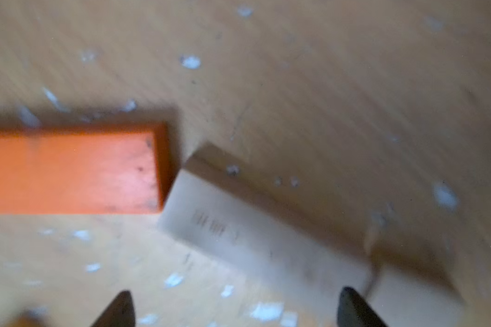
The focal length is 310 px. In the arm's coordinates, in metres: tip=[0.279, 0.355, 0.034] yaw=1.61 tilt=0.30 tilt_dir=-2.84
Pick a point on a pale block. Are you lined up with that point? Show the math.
Pale block: pixel (260, 238)
Spot straight below the gripper: (231, 274)
Error right in the image ≈ 0.010 m
Error up in the image ≈ 0.014 m
Image right, in the arm's axes = (cos(yaw), sin(yaw)) = (cos(1.61), sin(1.61)) = (-0.039, 0.999)
Image up, in the arm's axes = (-sin(yaw), cos(yaw)) = (-0.999, -0.039)
Move = error right × image right + error up × image up = 0.010 × (-0.039, 0.999) + 0.014 × (-0.999, -0.039) = (-0.014, 0.009) m
New position = tip + move = (0.279, 0.355) + (-0.014, 0.009) = (0.265, 0.364) m
Distance to move = √((-0.014)² + 0.009²) = 0.017 m
Lined up (within 0.02 m)? 0.017 < 0.02, so yes
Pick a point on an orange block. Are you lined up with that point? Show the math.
Orange block: pixel (49, 173)
Spot straight below the gripper: (231, 274)
Error right in the image ≈ -0.062 m
Error up in the image ≈ 0.034 m
Image right, in the arm's axes = (cos(yaw), sin(yaw)) = (cos(1.61), sin(1.61)) = (-0.039, 0.999)
Image up, in the arm's axes = (-sin(yaw), cos(yaw)) = (-0.999, -0.039)
Move = error right × image right + error up × image up = -0.062 × (-0.039, 0.999) + 0.034 × (-0.999, -0.039) = (-0.032, -0.063) m
New position = tip + move = (0.279, 0.355) + (-0.032, -0.063) = (0.247, 0.292) m
Distance to move = √((-0.032)² + (-0.063)²) = 0.071 m
Lined up (within 0.02 m)? 0.071 ≥ 0.02, so no
